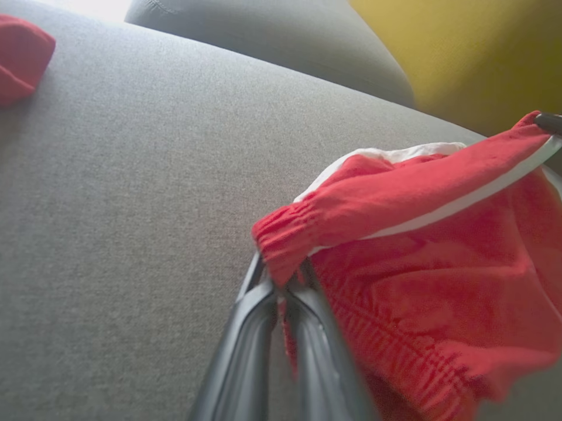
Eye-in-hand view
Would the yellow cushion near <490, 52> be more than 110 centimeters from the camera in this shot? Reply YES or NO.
NO
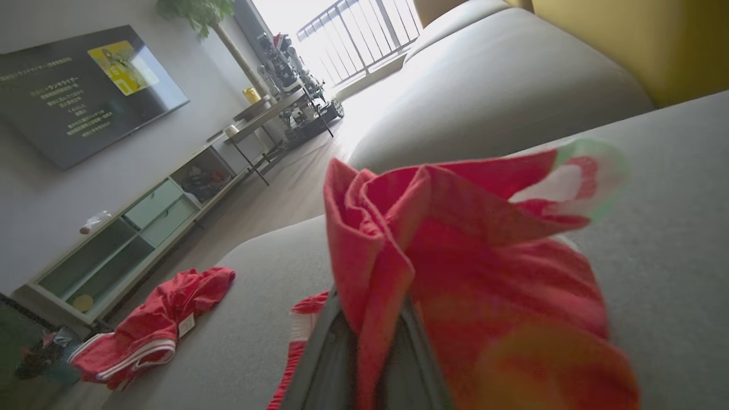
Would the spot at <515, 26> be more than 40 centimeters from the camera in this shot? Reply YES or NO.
YES
